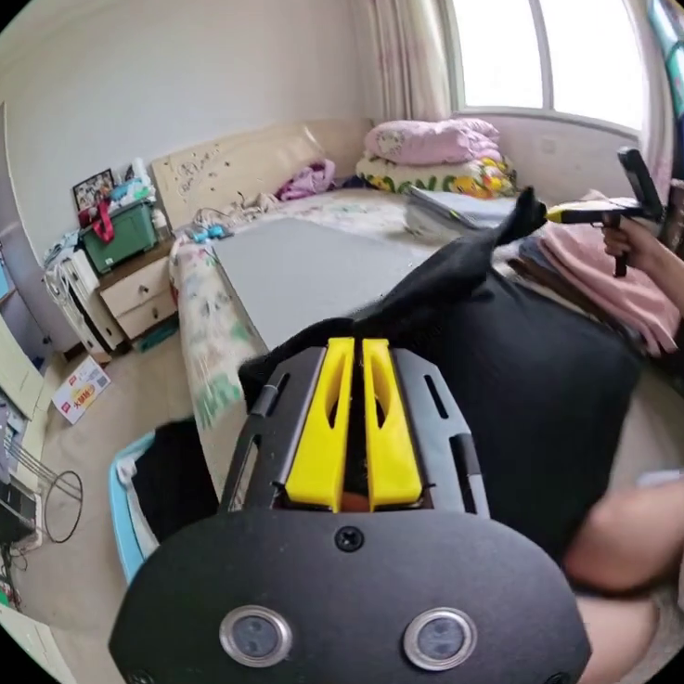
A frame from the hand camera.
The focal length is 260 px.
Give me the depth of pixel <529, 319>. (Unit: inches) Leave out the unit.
14.9
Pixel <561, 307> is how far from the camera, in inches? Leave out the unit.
16.3
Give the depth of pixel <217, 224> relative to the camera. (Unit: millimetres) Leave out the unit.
1353
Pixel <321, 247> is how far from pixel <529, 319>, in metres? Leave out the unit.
0.650
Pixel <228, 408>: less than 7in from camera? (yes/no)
no
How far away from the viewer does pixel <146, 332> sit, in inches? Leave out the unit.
54.7
